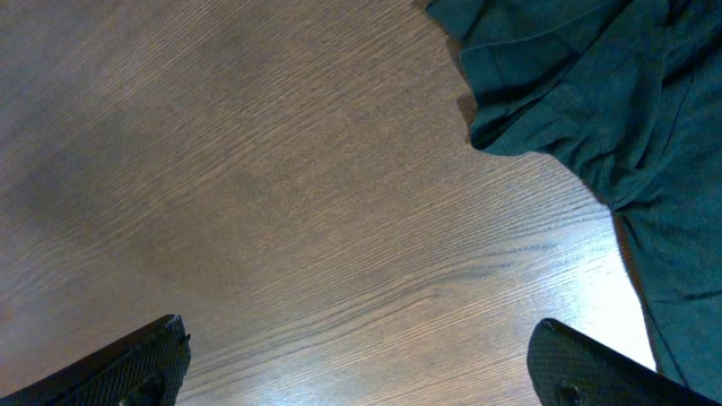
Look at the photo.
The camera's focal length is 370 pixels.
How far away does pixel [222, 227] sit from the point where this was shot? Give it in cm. 32.5
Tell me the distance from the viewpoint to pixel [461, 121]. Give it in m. 0.271
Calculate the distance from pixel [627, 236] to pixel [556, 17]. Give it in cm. 16.0
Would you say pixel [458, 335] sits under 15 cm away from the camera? No
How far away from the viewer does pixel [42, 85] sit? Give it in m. 0.330
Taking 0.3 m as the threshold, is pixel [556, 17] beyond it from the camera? No
